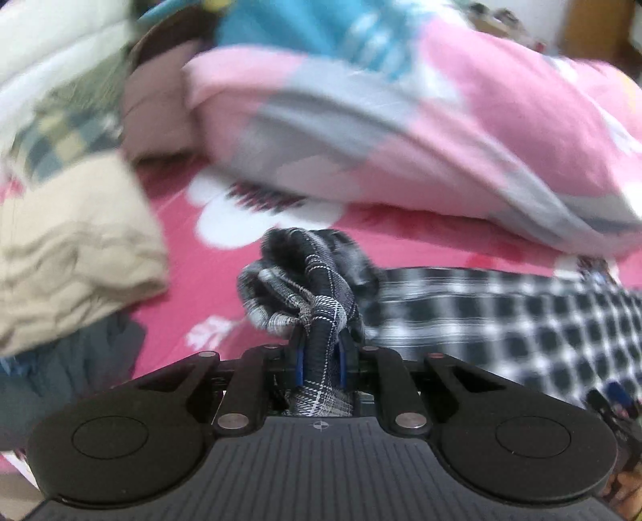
**i need the depth for the dark grey garment at (80,361)**
20.0 centimeters

**How far from the camera would you say the point at (444,19) is?**
26.3 centimeters

**Need the farther of the point at (246,247) and the beige folded cloth at (72,257) from the camera.**
The point at (246,247)

**how far is the point at (391,109) from the beige folded cloth at (72,257) in real life**
34.6 centimeters

